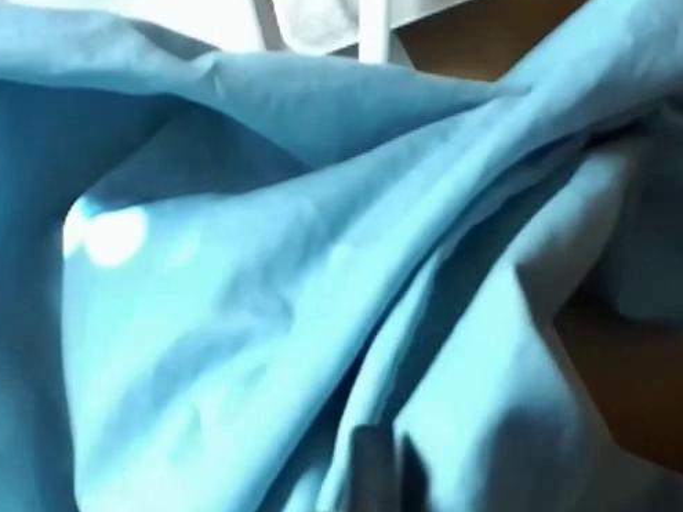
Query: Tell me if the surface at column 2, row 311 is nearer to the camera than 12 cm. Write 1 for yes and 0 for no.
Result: 0
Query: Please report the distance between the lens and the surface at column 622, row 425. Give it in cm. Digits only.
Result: 28.4
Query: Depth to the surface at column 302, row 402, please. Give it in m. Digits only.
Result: 0.181
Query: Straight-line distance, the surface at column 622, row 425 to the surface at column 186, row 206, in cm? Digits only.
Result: 14.0
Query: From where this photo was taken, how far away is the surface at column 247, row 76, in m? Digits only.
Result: 0.220
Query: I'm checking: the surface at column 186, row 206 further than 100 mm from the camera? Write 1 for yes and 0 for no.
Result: 1
